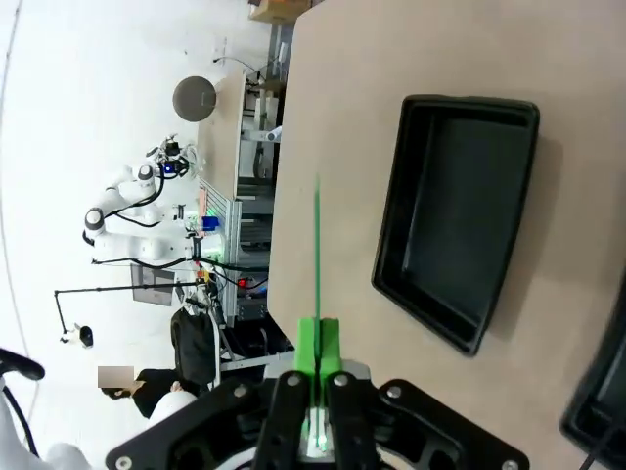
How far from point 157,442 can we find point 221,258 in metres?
1.621

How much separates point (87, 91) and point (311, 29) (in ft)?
8.813

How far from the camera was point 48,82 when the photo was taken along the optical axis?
207.5 centimetres

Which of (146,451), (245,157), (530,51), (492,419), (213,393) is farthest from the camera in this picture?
(245,157)

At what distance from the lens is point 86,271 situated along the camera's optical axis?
2602 mm

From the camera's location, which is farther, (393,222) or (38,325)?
(38,325)

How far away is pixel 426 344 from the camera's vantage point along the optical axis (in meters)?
0.320

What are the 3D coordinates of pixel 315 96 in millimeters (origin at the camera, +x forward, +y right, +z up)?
(509, 5, 228)

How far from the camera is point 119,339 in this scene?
277.5 cm

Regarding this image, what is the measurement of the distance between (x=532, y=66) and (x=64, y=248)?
3.210 m

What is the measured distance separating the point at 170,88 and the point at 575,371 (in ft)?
10.149

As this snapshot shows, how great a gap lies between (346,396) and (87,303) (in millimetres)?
3190

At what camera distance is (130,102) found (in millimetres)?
2457

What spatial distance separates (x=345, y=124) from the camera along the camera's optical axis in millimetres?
439

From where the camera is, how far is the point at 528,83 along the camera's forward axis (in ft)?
0.687

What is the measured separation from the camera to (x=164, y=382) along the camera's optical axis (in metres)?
2.322

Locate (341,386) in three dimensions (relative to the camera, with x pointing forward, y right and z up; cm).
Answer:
(10.4, 0.9, -4.5)

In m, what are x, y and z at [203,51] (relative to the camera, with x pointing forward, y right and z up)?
(2.604, -0.931, 1.659)

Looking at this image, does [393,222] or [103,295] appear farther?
[103,295]

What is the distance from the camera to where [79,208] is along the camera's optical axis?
2.450m

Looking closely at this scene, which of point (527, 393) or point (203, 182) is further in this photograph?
point (203, 182)

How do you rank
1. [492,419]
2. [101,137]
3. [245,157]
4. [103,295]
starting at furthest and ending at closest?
[103,295], [101,137], [245,157], [492,419]

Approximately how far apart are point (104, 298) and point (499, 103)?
316.3 cm
